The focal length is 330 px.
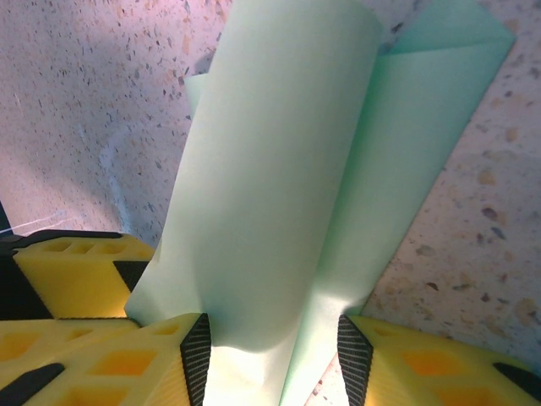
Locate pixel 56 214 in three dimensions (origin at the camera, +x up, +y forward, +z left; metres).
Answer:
(-0.007, 0.292, 0.192)

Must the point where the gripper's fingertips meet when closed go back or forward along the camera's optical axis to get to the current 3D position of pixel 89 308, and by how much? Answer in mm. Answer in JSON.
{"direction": "forward", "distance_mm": 37}

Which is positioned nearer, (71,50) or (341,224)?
(341,224)

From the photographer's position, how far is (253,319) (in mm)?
94

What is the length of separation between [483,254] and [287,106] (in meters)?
0.047

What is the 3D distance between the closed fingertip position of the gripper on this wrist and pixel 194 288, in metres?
0.027

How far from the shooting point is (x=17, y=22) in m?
0.196

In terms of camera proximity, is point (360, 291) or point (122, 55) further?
point (122, 55)

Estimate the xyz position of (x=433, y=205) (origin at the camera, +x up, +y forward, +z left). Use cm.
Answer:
(0.0, 6.5, -3.2)

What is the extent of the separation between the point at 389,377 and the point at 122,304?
10.6 centimetres

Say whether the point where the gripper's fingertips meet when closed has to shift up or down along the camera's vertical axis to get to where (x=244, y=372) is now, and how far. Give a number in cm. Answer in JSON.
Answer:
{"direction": "down", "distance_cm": 2.1}

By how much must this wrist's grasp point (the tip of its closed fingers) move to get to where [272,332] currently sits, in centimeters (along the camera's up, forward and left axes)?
(-0.2, 0.2, 0.1)

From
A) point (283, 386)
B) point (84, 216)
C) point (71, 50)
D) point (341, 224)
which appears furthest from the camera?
point (84, 216)

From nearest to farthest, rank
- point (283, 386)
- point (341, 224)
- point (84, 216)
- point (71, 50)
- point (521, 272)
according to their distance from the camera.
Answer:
point (521, 272) → point (341, 224) → point (283, 386) → point (71, 50) → point (84, 216)

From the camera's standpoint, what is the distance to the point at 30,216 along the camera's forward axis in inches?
15.45

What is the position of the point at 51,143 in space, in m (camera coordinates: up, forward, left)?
(0.044, 0.231, 0.155)

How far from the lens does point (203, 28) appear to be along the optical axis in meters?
0.092

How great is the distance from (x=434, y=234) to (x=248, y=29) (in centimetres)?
5.6

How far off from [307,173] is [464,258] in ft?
0.116

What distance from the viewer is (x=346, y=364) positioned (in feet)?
0.300

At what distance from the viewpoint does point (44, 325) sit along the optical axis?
88 millimetres

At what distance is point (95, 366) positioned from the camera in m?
0.063

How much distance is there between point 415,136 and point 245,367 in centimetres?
8.8

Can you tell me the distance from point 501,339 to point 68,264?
13.5 centimetres

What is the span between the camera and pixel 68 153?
21.1 cm

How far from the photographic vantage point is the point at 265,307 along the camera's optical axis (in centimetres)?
9.0

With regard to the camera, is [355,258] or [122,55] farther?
[122,55]
